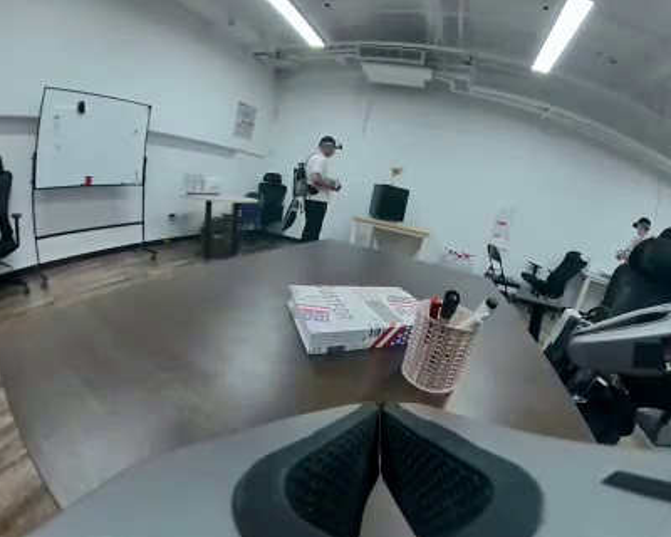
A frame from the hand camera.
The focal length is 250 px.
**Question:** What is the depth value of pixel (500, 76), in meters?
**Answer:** 2.59

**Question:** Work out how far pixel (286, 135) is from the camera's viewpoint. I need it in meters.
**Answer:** 4.44

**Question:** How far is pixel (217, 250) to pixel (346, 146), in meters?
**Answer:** 2.60

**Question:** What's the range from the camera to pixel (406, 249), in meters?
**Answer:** 3.82

